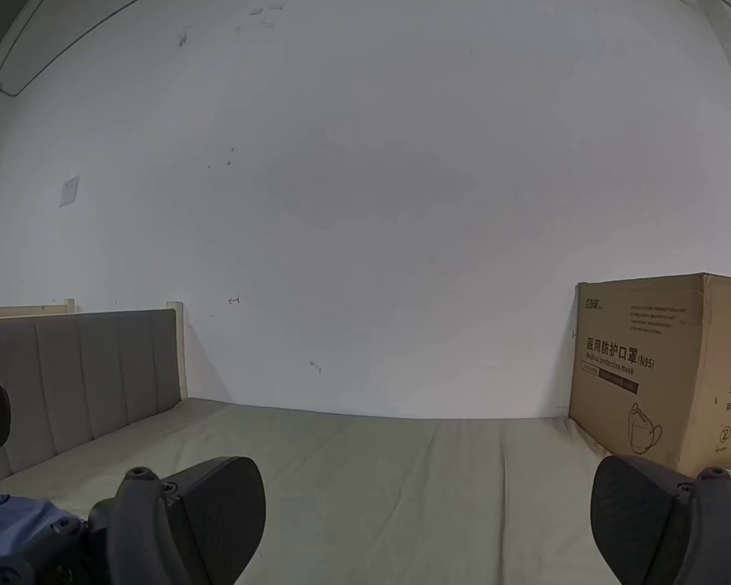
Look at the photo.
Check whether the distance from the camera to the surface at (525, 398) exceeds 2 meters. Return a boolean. false
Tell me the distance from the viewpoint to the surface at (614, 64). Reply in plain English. The camera is 0.927 meters from the surface at (614, 64).
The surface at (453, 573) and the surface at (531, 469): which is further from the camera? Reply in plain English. The surface at (531, 469) is farther.
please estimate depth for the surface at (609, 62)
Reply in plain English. Approximately 0.932 meters.
